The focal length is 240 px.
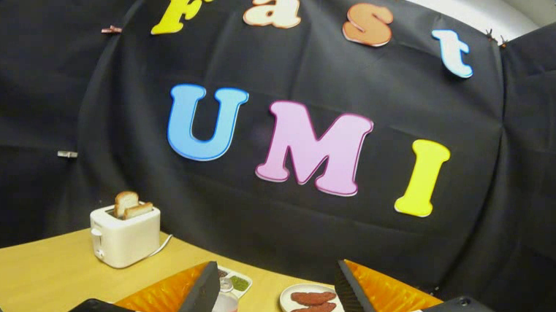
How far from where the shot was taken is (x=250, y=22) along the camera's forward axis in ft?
2.700

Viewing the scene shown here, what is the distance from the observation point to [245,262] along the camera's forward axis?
0.793m

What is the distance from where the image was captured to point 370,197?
0.737m

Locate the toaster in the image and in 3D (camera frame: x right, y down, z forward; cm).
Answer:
(125, 237), at (-40.7, 24.1, 50.6)

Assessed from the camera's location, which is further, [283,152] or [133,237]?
[283,152]

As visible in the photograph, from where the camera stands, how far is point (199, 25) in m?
0.859

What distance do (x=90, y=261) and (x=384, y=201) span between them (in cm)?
96.0

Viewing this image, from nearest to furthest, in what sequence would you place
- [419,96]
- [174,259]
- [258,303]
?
1. [258,303]
2. [174,259]
3. [419,96]

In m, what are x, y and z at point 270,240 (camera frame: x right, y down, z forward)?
(-0.026, 0.337, 0.781)

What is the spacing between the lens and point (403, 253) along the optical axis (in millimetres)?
707

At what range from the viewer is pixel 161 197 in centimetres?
84.6

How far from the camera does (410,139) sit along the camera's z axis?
2.372 ft

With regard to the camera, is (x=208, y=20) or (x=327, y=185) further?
(x=208, y=20)

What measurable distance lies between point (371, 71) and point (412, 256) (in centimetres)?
78.2

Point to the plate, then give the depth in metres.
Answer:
(289, 305), 0.504 metres

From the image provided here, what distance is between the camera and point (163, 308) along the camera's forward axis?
2.91 inches

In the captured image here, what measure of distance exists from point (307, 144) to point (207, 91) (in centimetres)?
43.1

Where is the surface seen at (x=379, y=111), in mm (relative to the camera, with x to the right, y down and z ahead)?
(340, -177, 743)

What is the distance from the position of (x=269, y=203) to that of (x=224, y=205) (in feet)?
0.529
